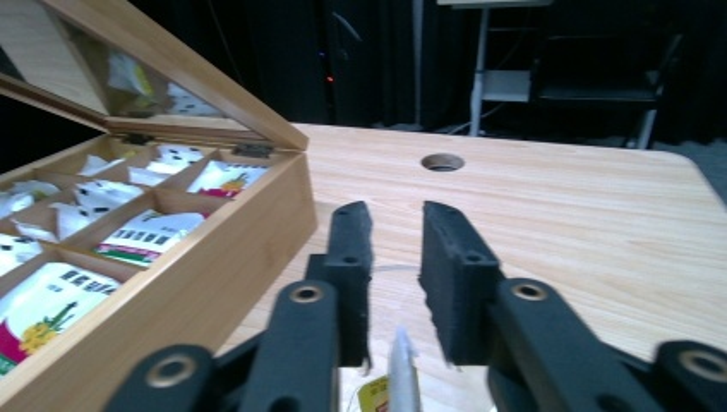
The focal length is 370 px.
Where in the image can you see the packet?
[372,395]

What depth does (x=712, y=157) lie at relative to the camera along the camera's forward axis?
5.724ft

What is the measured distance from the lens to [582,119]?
76.59 inches

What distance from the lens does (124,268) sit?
193 mm

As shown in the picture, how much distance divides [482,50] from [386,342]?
1.802 meters

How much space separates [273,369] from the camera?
0.052 m

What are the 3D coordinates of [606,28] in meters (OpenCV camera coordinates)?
(0.803, -0.586, 1.221)

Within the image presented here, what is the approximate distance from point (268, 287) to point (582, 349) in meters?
0.243

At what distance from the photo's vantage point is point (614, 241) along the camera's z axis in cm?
29.1

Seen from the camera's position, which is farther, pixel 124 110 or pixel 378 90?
pixel 378 90

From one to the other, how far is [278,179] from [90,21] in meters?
0.141

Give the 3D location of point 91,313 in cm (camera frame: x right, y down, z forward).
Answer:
(-11.8, 4.7, 16.0)

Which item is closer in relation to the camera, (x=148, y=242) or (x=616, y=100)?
(x=148, y=242)

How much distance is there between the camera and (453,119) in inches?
88.06

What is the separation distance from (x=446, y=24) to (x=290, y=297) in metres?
2.162

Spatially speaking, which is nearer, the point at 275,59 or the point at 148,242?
the point at 148,242

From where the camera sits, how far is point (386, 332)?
0.234 meters

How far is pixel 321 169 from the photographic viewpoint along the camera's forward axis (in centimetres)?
43.9
